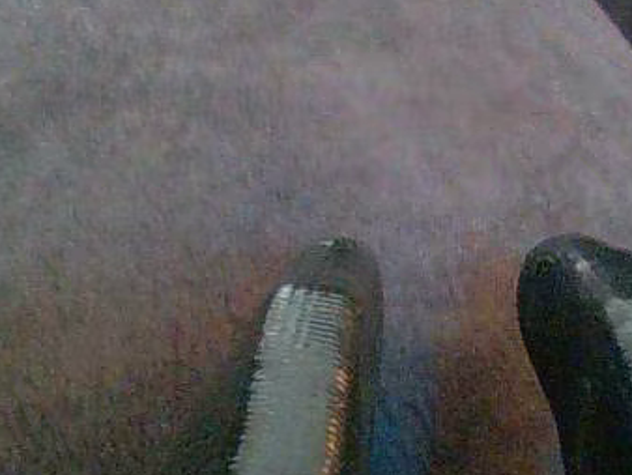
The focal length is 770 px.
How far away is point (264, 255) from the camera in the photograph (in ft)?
0.368

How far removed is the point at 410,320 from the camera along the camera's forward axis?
0.108m

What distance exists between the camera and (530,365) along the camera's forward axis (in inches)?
4.30

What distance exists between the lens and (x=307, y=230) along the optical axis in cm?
11.6

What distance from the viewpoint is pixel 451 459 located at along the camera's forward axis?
99 millimetres

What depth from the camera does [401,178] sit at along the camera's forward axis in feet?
0.417

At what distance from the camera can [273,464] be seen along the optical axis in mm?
62

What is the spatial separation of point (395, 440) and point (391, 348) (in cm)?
1.3

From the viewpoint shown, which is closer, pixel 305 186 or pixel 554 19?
pixel 305 186

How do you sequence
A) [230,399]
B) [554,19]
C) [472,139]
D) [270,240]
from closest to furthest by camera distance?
[230,399], [270,240], [472,139], [554,19]

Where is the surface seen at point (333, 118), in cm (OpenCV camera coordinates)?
(0.4, -2.2, 13.6)

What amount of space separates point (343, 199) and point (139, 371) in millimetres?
42

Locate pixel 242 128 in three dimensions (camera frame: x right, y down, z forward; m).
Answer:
(-0.012, -0.019, 0.132)

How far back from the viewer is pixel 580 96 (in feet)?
0.568

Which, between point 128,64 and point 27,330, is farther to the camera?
point 128,64

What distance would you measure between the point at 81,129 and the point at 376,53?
6.1 cm

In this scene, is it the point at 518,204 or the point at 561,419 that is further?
the point at 518,204

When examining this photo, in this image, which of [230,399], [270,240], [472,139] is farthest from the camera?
[472,139]

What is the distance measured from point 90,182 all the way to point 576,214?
0.275 ft

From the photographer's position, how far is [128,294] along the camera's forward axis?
0.350 feet

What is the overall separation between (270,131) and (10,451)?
0.063m

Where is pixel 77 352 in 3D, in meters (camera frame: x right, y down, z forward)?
(-0.030, 0.015, 0.102)

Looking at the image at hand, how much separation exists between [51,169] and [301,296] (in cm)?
5.8
